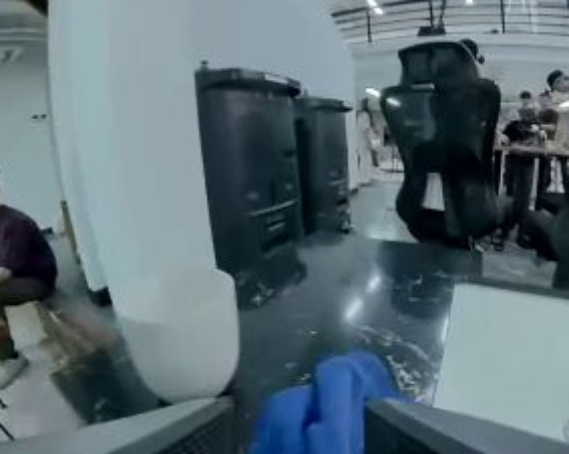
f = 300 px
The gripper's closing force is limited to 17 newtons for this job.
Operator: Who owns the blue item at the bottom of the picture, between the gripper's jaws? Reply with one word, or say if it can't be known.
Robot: Unknown
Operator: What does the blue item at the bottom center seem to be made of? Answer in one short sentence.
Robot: It seems to be made of soft fabric.
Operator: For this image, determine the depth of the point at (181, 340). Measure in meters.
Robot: 0.168 m
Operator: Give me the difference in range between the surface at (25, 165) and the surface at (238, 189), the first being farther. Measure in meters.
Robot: 1.859 m
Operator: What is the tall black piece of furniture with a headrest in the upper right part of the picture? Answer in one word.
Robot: Chair
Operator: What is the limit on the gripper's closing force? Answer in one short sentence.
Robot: The closing force is limited to 17 newtons.
